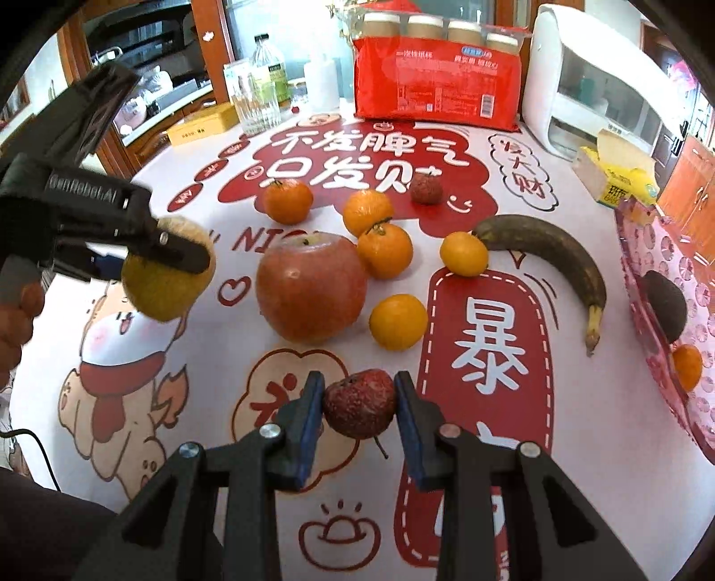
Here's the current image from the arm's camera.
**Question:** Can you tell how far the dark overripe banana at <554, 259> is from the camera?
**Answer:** 189 millimetres.

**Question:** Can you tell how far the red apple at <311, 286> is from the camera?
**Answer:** 135 millimetres.

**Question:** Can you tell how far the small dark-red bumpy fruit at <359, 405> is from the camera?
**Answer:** 98 millimetres.

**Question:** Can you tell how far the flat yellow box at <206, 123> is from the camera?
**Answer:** 416 millimetres.

